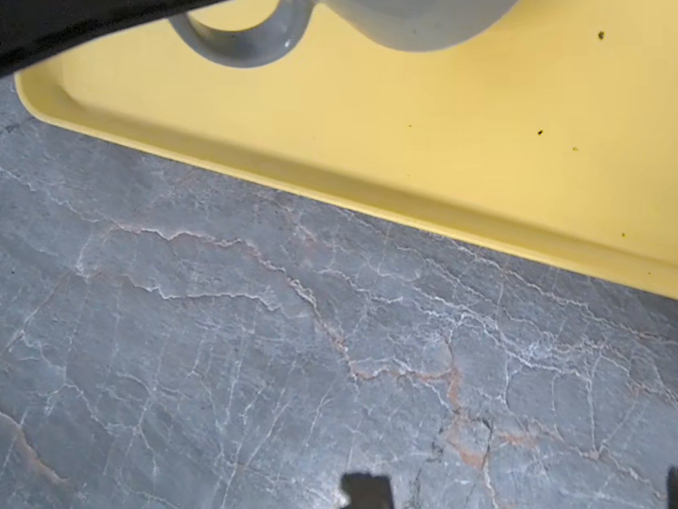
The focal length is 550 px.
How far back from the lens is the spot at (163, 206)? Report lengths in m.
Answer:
Roughly 0.266 m
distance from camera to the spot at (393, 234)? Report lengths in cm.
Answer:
Roughly 21.1 cm
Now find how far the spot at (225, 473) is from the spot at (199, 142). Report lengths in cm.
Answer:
Roughly 12.0 cm
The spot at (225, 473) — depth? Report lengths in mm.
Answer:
Roughly 236 mm
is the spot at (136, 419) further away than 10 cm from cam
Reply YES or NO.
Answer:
YES
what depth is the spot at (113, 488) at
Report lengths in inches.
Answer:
Roughly 10.3 in
